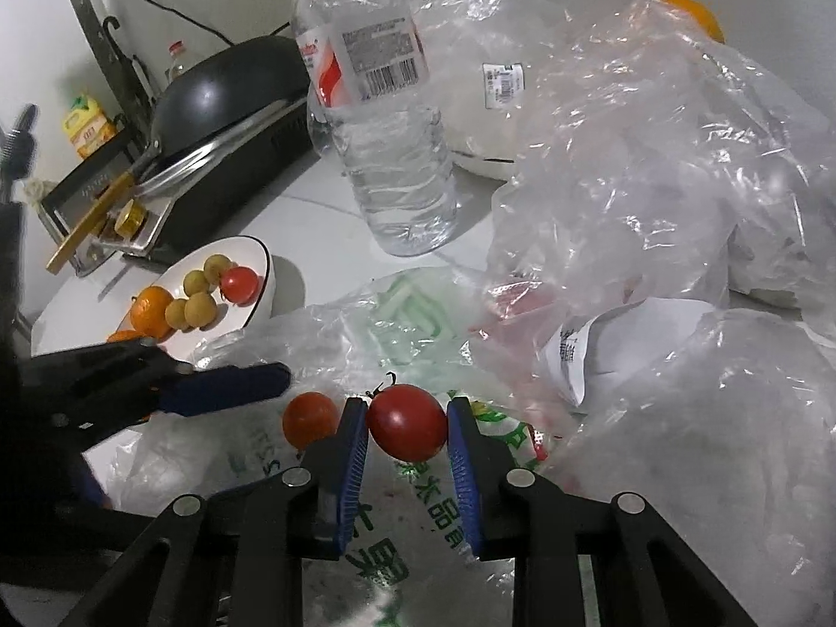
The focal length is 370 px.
Question: If the orange near <146, 314> were nudged away from the picture's centre line, which way would it travel, right or left?
Answer: Left

Question: If you crop this photo a little at a time from the bottom edge, which of the orange near <146, 314> or the red tomato near <406, 420> gets cut off first?
Answer: The red tomato

Question: Would choosing the orange near <146, 314> be an error if the request was for whichever of the orange near <146, 314> and the red tomato near <406, 420> is further right in the image?
Answer: Yes

Question: If this photo were converted to a disparity image with closer points shown lighter, which would be darker, the red tomato near <406, 420> or the orange near <146, 314>?
Answer: The orange

Question: Suppose a cable pulls the orange near <146, 314> and the red tomato near <406, 420> toward the lens at the same speed. Does the orange near <146, 314> arrive first?
Answer: No

